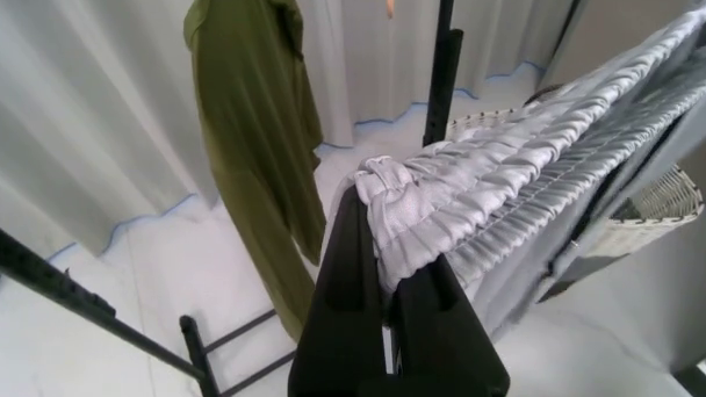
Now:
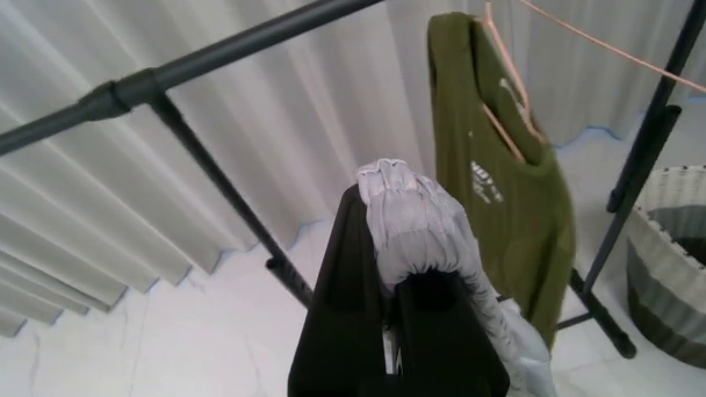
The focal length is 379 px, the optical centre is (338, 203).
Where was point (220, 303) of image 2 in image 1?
out of view
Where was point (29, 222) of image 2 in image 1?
out of view
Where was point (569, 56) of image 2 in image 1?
[385, 25]
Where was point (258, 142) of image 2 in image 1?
[26, 115]
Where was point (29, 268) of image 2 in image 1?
out of view
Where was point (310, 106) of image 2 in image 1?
[95, 66]
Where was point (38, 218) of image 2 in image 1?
out of view
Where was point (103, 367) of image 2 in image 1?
out of view
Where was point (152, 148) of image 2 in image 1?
out of view
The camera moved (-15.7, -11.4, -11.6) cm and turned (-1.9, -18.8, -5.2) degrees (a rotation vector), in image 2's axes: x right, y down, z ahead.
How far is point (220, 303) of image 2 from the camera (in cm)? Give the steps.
Match in image 1: out of view, so can't triangulate
Depth by eye ≈ 154.8 cm
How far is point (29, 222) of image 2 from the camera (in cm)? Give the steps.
Match in image 1: out of view, so can't triangulate
Depth by eye ≈ 129.9 cm
